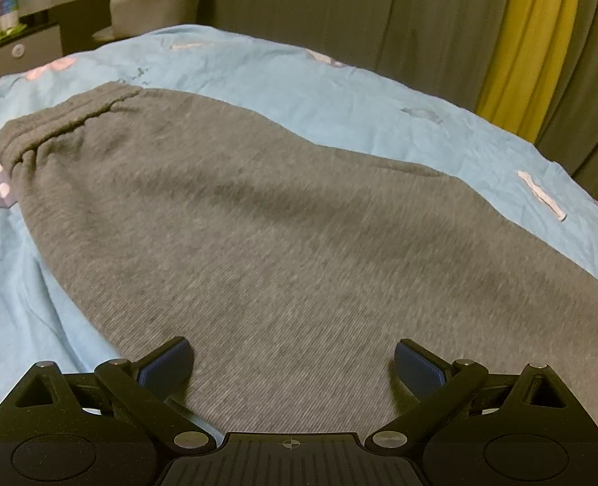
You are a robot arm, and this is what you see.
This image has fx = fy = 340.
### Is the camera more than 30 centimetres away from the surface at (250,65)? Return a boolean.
True

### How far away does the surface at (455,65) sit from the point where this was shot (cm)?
Roughly 91.8 centimetres

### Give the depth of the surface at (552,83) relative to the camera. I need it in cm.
Roughly 72.1 centimetres

